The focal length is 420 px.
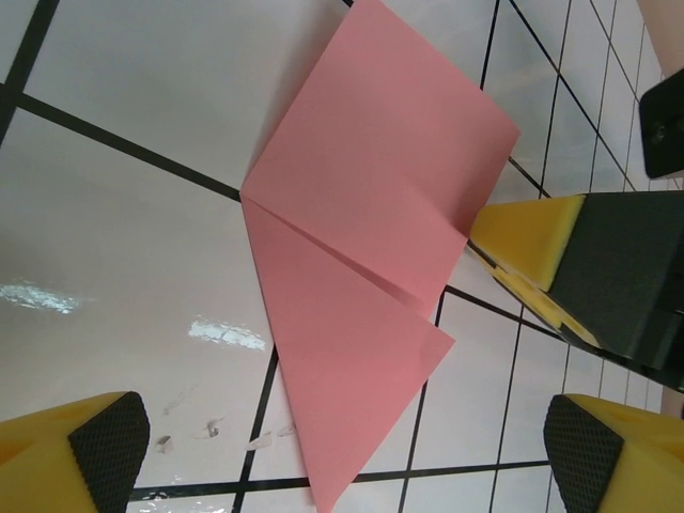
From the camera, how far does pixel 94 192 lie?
0.119 m

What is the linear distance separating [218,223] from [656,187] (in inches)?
24.92

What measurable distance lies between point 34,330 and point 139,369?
0.099ft

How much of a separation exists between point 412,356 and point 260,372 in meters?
0.065

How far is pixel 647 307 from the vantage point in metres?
0.138

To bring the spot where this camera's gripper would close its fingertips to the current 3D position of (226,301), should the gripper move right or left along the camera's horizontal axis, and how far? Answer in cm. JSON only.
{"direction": "left", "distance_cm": 4.1}

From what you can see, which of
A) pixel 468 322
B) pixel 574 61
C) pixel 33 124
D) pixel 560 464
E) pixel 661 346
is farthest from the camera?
pixel 574 61

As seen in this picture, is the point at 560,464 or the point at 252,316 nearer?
the point at 560,464

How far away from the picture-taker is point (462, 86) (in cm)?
18.3

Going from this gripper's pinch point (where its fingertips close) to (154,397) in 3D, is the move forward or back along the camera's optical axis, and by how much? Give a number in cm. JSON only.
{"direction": "forward", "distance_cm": 3.8}

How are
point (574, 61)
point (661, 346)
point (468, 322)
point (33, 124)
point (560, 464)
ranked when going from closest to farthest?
point (560, 464)
point (33, 124)
point (661, 346)
point (468, 322)
point (574, 61)

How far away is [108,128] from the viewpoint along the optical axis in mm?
121

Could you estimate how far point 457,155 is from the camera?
0.608ft

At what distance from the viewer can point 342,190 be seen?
16.8cm

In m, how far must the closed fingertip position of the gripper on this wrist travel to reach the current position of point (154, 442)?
0.075

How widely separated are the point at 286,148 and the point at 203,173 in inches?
1.32

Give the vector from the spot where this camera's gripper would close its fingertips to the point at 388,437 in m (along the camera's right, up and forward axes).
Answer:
(0.022, -0.054, 0.113)

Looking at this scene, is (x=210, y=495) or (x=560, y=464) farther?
(x=210, y=495)

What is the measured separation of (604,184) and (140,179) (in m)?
0.436

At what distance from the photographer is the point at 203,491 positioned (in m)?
0.143

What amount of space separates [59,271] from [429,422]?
0.624 feet

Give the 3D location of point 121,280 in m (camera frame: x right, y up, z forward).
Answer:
(-0.065, -0.006, 0.125)

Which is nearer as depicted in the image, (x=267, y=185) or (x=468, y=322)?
(x=267, y=185)

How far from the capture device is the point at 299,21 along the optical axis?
16.5 cm

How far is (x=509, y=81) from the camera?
11.01 inches

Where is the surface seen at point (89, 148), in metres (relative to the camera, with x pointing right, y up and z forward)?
(-0.071, 0.031, 0.118)

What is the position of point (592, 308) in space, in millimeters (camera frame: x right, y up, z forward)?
(85, -17, 141)
